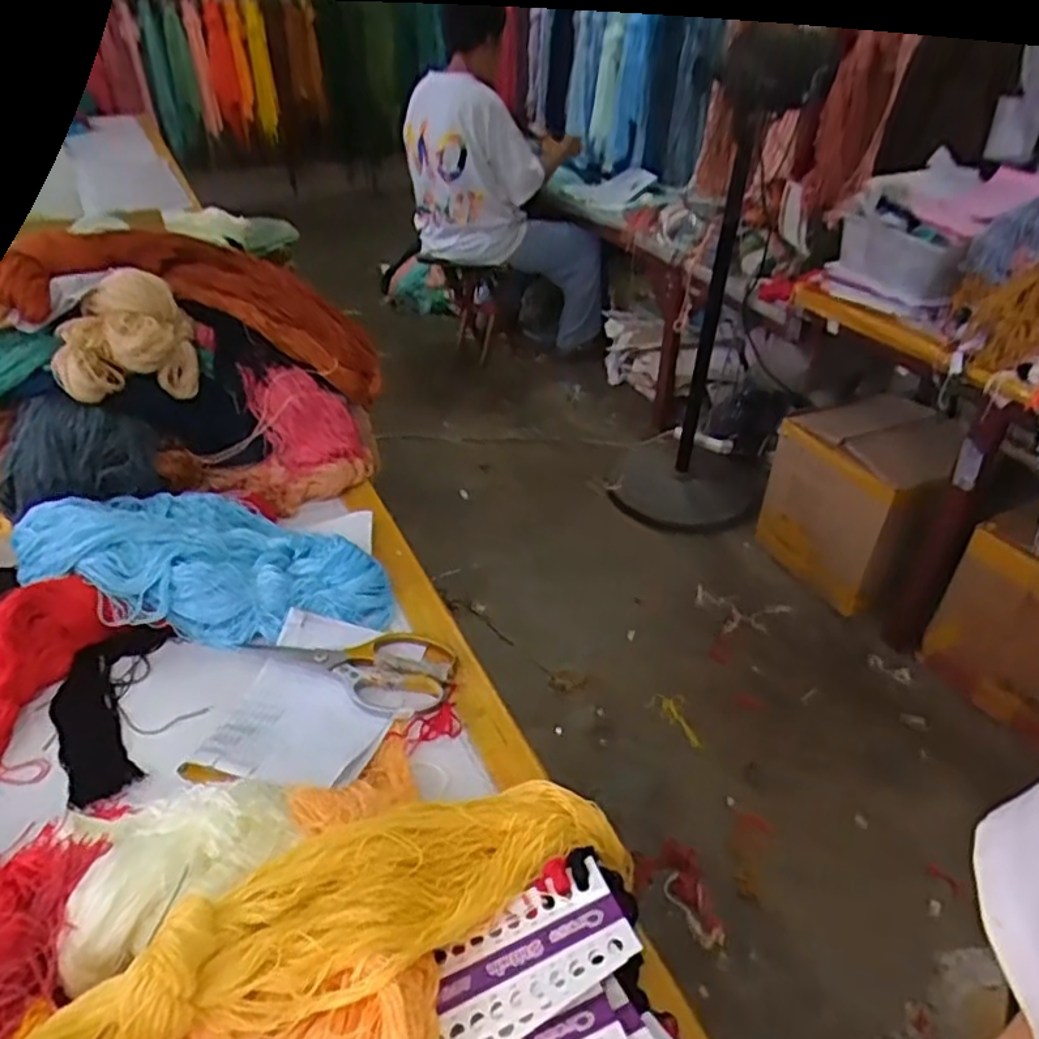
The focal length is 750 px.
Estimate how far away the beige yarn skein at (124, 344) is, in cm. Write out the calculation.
Opposite edges: (50, 365), (200, 366)
True size ≈ 17.2 cm
Size in pixels = √((200 − 50)² + (366 − 365)²) = 150 px
Distance from the camera = focal length × true size ÷ size in pixels = 750 × 17.2 ÷ 150 = 86.0 cm
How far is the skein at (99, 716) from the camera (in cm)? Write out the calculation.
Opposite edges: (121, 630), (84, 808)
True size ≈ 16.6 cm
Size in pixels = √((121 − 84)² + (808 − 630)²) = 182 px
Distance from the camera = focal length × true size ÷ size in pixels = 750 × 16.6 ÷ 182 = 68.4 cm
